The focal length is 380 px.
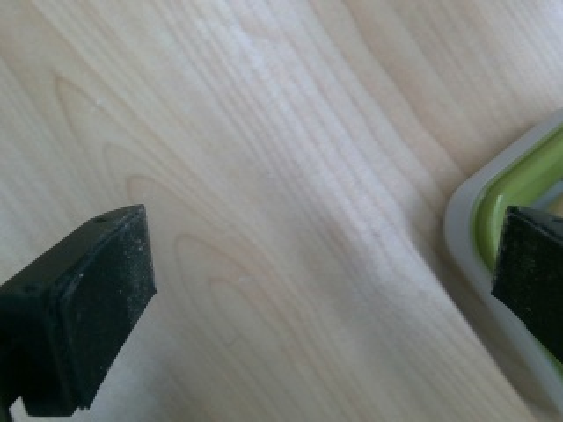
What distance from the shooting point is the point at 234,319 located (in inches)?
6.11

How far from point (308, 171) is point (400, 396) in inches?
4.09

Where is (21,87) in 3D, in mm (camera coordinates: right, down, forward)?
(-98, -47, 149)

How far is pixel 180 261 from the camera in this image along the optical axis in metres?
0.153

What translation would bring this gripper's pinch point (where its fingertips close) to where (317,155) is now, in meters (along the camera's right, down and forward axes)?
(0.000, -0.029, 0.047)

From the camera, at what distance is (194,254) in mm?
154

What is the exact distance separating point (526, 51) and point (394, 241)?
10.7cm

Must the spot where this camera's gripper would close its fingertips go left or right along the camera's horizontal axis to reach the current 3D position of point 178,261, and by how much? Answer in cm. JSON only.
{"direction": "left", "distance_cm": 5.5}

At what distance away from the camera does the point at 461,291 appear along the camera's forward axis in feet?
0.538

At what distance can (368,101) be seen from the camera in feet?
0.527

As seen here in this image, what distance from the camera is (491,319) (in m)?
0.165

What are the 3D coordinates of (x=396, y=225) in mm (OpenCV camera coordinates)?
(49, 6, 161)

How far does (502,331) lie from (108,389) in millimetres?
167

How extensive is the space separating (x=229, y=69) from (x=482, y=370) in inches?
6.67

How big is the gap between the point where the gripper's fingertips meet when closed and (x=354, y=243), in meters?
0.051

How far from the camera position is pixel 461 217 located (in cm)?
14.2

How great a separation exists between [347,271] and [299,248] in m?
0.022

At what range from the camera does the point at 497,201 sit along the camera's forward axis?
0.129 m

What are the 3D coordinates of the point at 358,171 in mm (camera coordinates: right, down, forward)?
(32, -17, 160)

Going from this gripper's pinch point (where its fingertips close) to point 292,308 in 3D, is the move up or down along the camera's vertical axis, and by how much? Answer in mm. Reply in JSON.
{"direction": "down", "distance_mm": 34}

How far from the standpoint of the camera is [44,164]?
149 millimetres

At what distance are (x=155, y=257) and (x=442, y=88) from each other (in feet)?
0.460
